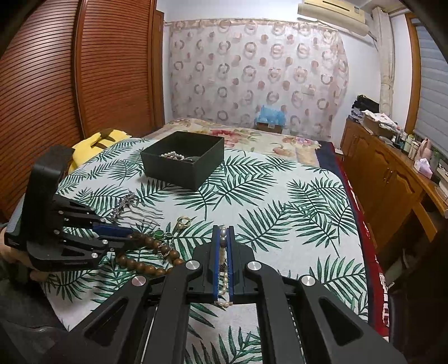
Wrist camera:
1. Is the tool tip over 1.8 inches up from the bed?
Yes.
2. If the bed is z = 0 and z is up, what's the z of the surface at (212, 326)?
Its height is 0.0 inches.
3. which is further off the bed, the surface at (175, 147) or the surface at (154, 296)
It's the surface at (154, 296).
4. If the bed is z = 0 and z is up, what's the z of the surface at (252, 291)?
Its height is 4.5 inches.
